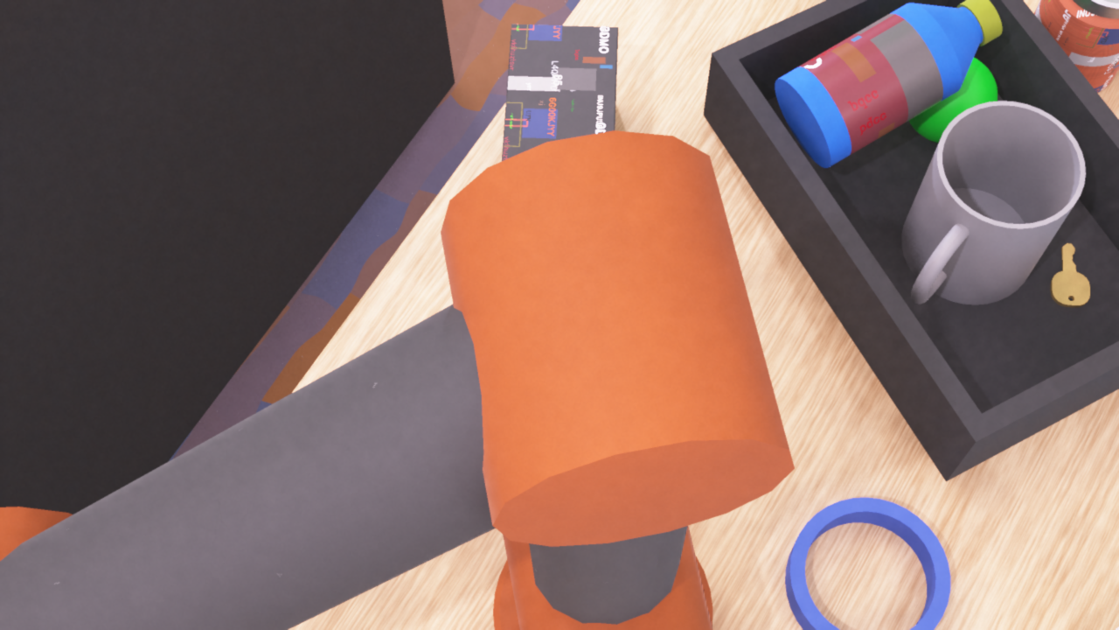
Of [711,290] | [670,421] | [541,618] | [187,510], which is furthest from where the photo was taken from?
[541,618]

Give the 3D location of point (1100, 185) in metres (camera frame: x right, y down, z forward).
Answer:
(0.351, -0.084, 0.937)

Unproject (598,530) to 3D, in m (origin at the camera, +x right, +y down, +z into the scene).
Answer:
(0.013, 0.071, 0.479)

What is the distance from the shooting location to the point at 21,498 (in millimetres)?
1312

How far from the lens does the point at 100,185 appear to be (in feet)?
3.860

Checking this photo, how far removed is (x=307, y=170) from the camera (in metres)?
1.500

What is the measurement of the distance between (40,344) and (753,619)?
67.3cm

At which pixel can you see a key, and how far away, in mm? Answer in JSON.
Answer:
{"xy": [1069, 282], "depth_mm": 939}

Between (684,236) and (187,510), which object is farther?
(187,510)

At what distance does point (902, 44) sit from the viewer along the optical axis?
88.5 centimetres

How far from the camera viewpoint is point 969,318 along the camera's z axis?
0.934 meters

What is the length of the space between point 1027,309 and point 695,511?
1.732 feet

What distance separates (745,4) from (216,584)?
68.2 centimetres

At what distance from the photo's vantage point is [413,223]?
1663mm

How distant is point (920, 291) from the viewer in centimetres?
87.5

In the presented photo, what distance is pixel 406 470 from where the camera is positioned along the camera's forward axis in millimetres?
462

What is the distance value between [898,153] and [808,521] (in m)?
0.268

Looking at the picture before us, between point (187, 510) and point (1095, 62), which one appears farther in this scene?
point (1095, 62)
